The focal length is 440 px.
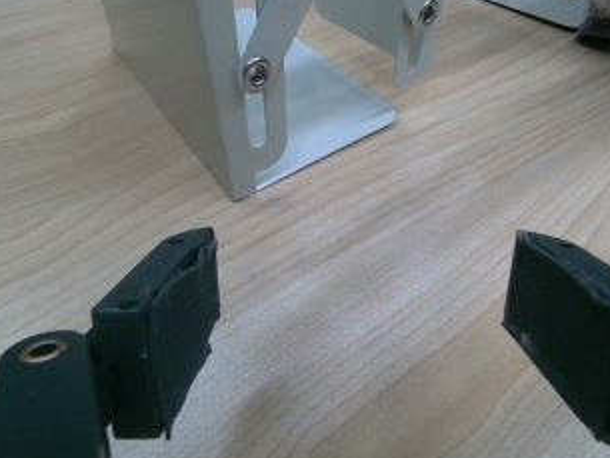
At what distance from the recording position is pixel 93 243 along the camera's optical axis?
0.153 meters

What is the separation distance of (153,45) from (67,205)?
0.223 ft

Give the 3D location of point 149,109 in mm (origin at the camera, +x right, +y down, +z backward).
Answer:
(-71, -55, -201)

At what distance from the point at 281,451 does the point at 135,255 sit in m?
0.081

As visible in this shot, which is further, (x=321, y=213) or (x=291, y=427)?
(x=321, y=213)

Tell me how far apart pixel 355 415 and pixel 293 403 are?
0.67 inches

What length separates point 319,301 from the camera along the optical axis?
0.138 metres

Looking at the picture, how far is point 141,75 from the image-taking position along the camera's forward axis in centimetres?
20.4

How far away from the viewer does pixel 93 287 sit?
0.466 ft

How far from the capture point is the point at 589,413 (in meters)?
0.070

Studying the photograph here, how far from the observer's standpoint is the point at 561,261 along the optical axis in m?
0.079

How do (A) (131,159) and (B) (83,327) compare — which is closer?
(B) (83,327)

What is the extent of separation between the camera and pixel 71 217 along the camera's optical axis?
0.526 ft

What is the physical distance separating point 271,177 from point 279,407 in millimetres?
88

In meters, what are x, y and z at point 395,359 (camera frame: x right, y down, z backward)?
(0.026, 0.038, -0.126)

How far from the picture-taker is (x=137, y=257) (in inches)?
5.86

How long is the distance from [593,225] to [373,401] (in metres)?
0.109

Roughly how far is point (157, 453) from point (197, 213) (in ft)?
0.265

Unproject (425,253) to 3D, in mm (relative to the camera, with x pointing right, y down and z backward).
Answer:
(42, 8, -150)

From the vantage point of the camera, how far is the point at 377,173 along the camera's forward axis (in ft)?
0.575

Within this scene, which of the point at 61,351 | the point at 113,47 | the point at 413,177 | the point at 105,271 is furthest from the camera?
the point at 113,47

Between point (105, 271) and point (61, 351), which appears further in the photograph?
point (105, 271)

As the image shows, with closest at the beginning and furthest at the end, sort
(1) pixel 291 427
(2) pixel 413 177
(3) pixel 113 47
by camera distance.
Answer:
1. (1) pixel 291 427
2. (2) pixel 413 177
3. (3) pixel 113 47
